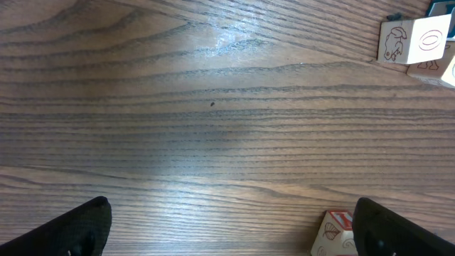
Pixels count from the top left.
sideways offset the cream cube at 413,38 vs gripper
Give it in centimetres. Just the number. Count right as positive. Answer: 13
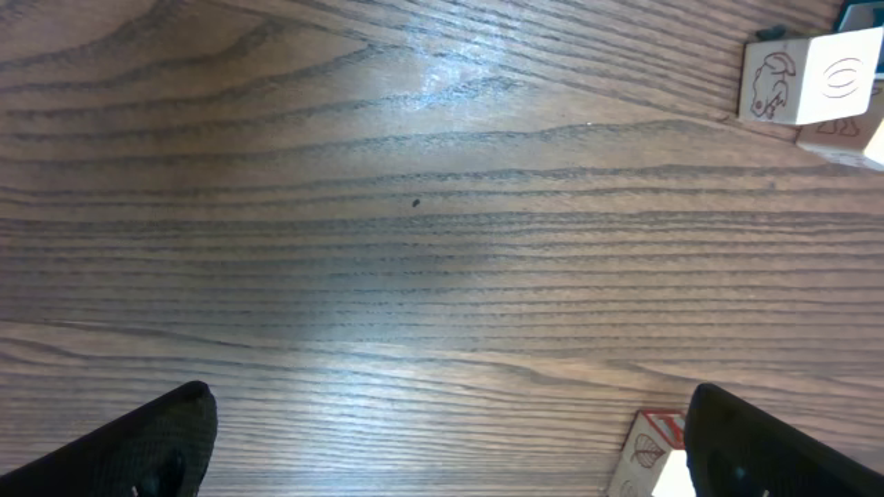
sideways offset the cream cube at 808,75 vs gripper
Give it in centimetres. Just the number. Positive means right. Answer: 13
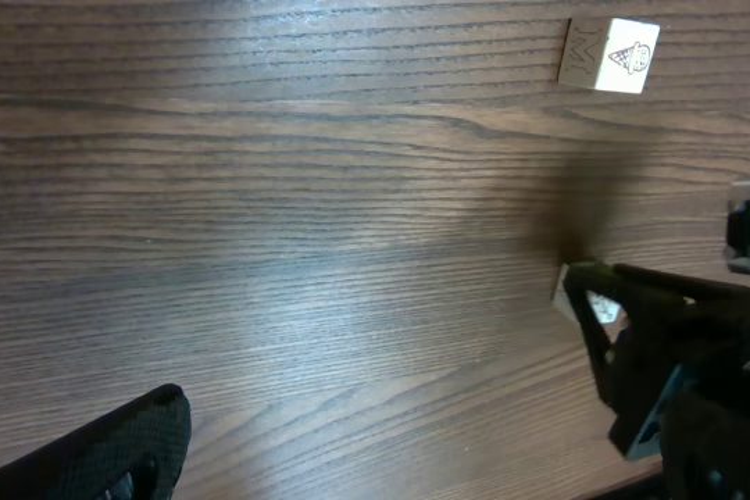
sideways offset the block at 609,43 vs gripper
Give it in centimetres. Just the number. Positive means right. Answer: 9
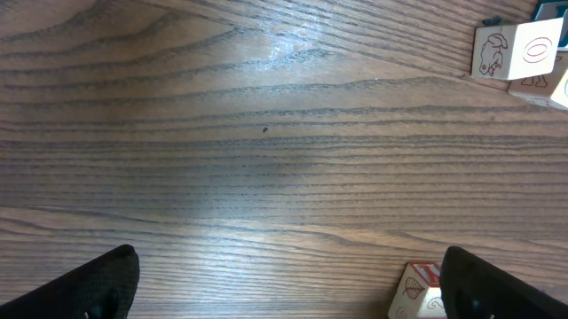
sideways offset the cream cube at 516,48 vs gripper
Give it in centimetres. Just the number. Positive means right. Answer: 13
